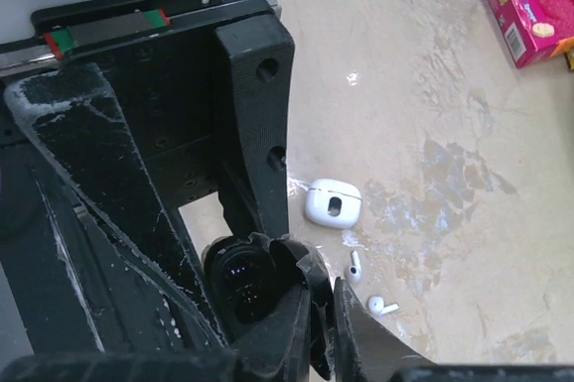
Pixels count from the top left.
Operator: How wide do my fingers need to spread to hold the small white case? Roughly is fine.
Robot: 5 centimetres.
Operator: Using depth, how far is the earbud at (354,271) from the small white case at (334,201)? Roughly is fine.
Robot: 7 centimetres.
